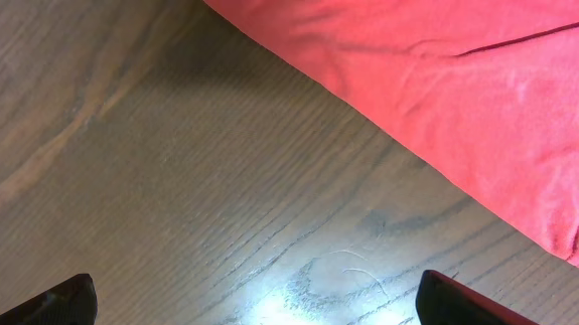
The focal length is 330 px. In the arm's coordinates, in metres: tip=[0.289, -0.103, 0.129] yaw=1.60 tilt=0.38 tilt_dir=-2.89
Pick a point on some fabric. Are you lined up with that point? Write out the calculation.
Fabric: at (454, 69)
Where the gripper would land: (271, 217)
Gap right in the image ≈ 0.119 m
Gap up in the image ≈ 0.101 m
Image right, in the arm's axes = (cos(yaw), sin(yaw)) = (cos(1.60), sin(1.60)) = (-0.029, 1.000)
Image up, in the arm's axes = (-sin(yaw), cos(yaw)) = (-1.000, -0.029)
Move = gap right × image right + gap up × image up = 0.119 × (-0.029, 1.000) + 0.101 × (-1.000, -0.029) = (-0.104, 0.116) m
New position = tip + move = (0.289, -0.103) + (-0.104, 0.116) = (0.185, 0.013) m
Distance to move = √((-0.104)² + 0.116²) = 0.156 m
Lined up (within 0.02 m)? 0.156 ≥ 0.02, so no
